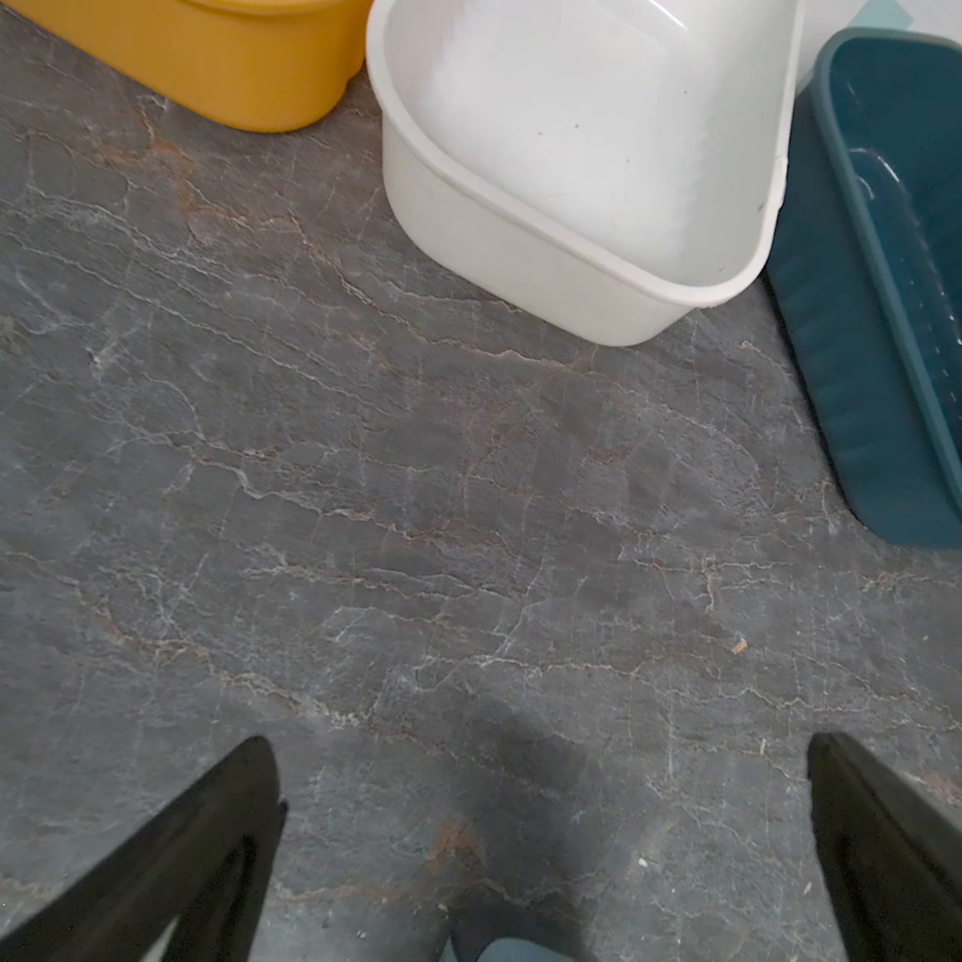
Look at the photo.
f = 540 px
Along the gripper's pointing direction, would the white bin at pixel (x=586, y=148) lie beyond a 20 centimeters advance? Write 1 for yes and 0 for no. Answer: 1
Which way is the white bin from the fingertips, left or right, and how far? Answer: Maybe 2.6 centimeters to the right.
I want to point straight at the white bin. In my camera view, up or down? Answer: Shift up.
